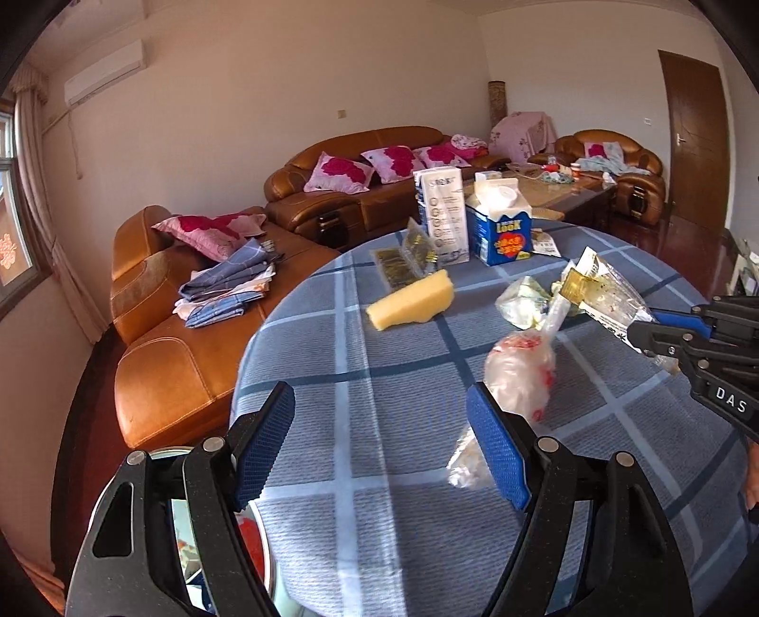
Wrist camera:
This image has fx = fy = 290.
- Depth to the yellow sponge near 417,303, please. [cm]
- From where the picture was taken, the yellow sponge near 417,303 is about 27.9cm away.
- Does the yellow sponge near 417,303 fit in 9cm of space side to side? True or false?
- true
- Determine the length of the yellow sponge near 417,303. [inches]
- The object referred to as the yellow sponge near 417,303 is roughly 3.4in long.
